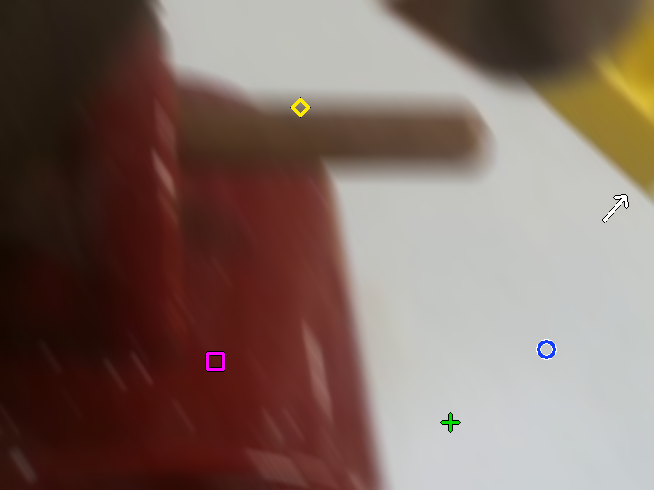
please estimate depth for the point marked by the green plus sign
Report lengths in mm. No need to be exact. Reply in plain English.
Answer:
The distance between the lens and the point marked by the green plus sign is 364 millimetres.
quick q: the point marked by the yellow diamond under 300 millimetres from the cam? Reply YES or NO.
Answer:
YES.
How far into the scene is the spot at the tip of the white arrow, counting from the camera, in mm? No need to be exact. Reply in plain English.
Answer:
The spot at the tip of the white arrow appears at a camera distance of 511 millimetres.
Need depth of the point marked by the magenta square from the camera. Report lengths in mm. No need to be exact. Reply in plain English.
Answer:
The point marked by the magenta square sits 154 millimetres from the camera.
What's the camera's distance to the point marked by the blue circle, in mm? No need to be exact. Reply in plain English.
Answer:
In camera coordinates, the point marked by the blue circle has a depth of 416 millimetres.
